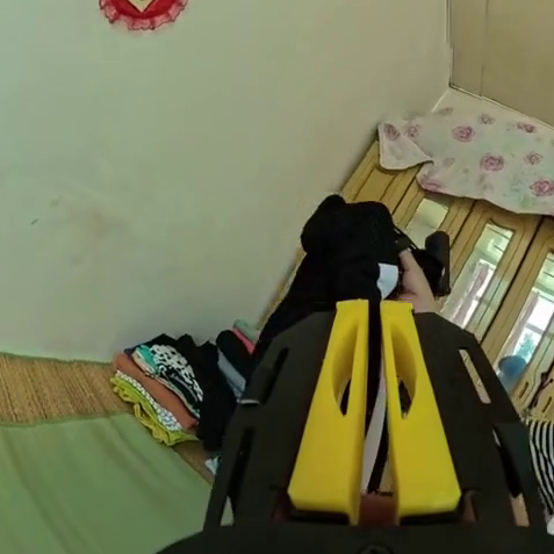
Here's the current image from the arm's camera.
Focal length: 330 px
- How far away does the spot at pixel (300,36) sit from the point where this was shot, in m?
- 1.30 m
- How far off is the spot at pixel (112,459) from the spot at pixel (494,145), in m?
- 2.51 m
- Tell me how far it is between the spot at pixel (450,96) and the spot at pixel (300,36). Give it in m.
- 2.05 m
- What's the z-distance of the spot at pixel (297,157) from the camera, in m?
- 1.73 m
